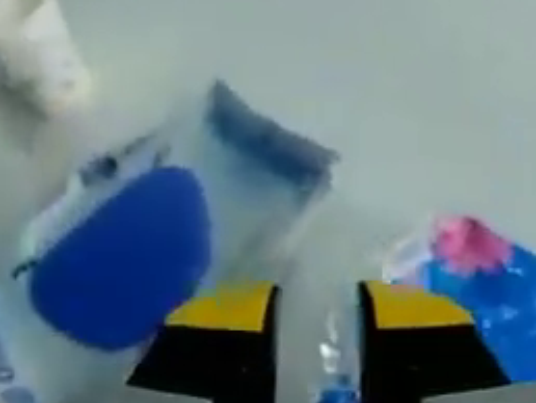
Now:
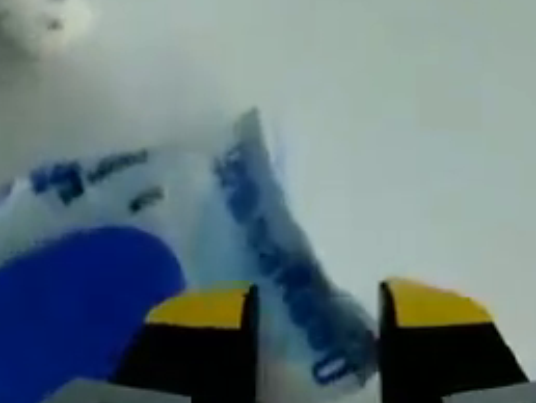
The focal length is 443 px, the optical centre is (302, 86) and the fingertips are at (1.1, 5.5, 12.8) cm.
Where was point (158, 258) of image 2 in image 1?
[188, 187]
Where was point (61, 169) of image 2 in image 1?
[98, 161]
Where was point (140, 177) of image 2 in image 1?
[155, 143]
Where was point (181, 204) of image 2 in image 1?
[189, 146]
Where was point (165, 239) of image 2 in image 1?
[188, 168]
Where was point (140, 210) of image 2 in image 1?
[161, 161]
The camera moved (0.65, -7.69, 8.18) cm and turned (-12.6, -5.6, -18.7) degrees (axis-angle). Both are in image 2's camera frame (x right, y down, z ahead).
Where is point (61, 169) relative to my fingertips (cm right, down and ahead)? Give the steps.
In image 1: (98, 161)
Lens distortion: noticeable, but triangulation still works here
With the camera's turn undone = (98, 161) rotated by (12.6, 5.6, 18.7) degrees = (150, 4)
Shift in y = 4 - 169 = -165 px
Pixels from centre = 4 - 86 = -82 px
Depth = (focal length * move down - pixels from centre * move ahead) / shift = (443 * (-7.69) - (-82) * 8.18) / (-165) = (-3406.67 - (-670.76)) / (-165) = -2735.91 / (-165) = 16.6 cm
Right of the camera ≈ -10.3 cm
Down from the camera ≈ 3.5 cm
From the fingertips = (right, down, depth) - fingertips = (-10.3, 3.5, 16.6) - (1.1, 5.5, 12.8) = (-11.4, -2.0, 3.8) cm
Between the fingers? no
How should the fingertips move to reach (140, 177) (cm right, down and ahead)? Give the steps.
In image 1: (155, 143)
Lens distortion: noticeable, but triangulation still works here
With the camera's turn undone = (155, 143) rotated by (12.6, 5.6, 18.7) degrees = (206, 4)
Shift in y = 4 - 177 = -173 px
Pixels from centre = 4 - 86 = -82 px
Depth = (focal length * move down - pixels from centre * move ahead) / shift = (443 * (-7.69) - (-82) * 8.18) / (-173) = (-3406.67 - (-670.76)) / (-173) = -2735.91 / (-173) = 15.8 cm
Right of the camera ≈ -6.2 cm
Down from the camera ≈ 3.5 cm
From the fingertips = (right, down, depth) - fingertips = (-6.2, 3.5, 15.8) - (1.1, 5.5, 12.8) = (-7.3, -2.0, 3.0) cm
Between the fingers? no
